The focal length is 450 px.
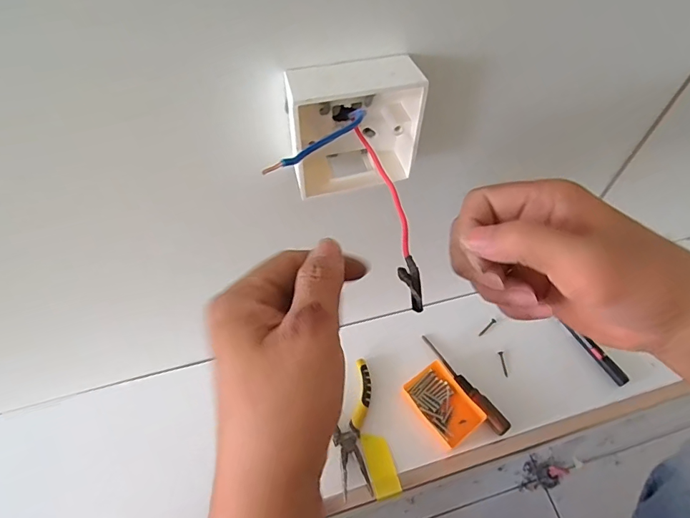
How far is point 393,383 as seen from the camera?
60.1 centimetres

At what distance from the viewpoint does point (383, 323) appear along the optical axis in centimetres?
62.0

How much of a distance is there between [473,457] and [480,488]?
16.5 cm

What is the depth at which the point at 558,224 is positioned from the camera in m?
0.226

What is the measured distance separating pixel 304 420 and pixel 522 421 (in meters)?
0.472

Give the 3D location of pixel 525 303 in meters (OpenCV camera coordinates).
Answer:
(0.102, 0.025, 0.248)

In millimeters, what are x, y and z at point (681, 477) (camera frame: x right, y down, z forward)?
(307, 199, 394)

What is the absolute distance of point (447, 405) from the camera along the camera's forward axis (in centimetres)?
55.9

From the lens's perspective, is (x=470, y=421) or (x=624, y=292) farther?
(x=470, y=421)

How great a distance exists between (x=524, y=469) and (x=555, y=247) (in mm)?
634

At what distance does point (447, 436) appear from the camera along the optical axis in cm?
53.8

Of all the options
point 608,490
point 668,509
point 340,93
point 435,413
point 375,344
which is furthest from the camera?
point 608,490

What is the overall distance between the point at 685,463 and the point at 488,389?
231 mm

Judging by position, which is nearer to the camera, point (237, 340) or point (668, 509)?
point (237, 340)

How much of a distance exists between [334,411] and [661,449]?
2.431ft

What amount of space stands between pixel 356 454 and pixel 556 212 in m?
0.407

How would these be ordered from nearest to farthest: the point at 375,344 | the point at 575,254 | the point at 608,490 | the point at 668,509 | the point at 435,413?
1. the point at 575,254
2. the point at 668,509
3. the point at 435,413
4. the point at 375,344
5. the point at 608,490

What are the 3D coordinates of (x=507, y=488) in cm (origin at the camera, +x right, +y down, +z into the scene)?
(25.4, 35.8, 68.7)

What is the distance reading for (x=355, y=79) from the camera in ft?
0.887

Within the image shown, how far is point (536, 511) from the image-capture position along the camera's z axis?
0.670m

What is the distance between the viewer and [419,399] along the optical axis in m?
0.565

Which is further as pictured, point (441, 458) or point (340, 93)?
point (441, 458)

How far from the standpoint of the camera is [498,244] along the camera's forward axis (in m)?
0.212
